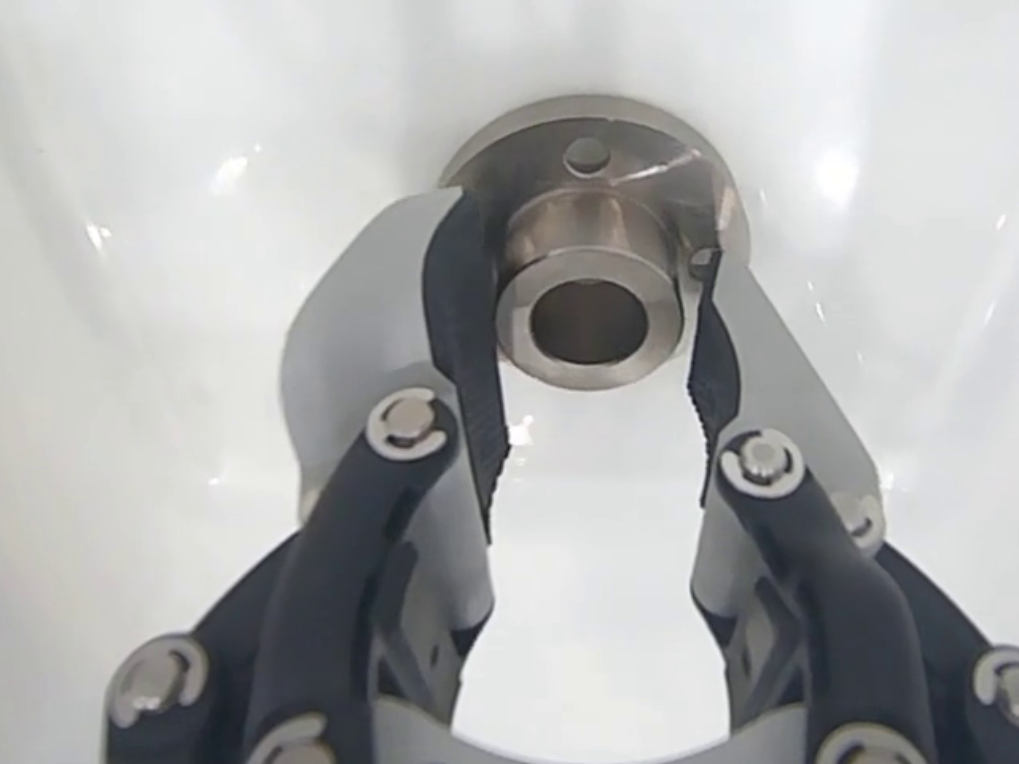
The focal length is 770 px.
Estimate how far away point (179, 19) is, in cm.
11.2
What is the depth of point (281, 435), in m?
0.168
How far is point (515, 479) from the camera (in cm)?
17.9
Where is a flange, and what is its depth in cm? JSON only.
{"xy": [602, 198], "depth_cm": 12.5}
